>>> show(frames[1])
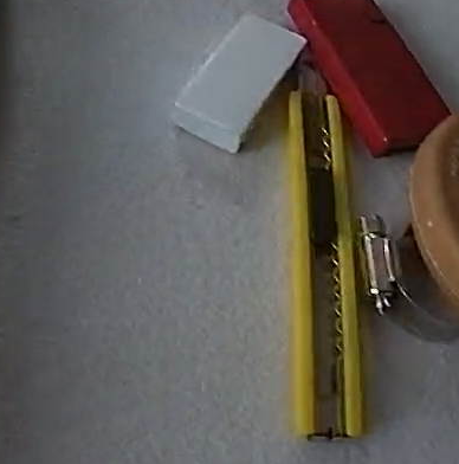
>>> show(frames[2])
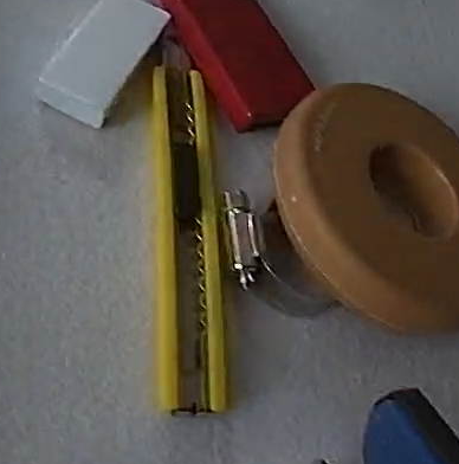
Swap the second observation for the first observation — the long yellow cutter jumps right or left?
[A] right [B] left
A
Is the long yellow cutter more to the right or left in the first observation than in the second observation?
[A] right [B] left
A
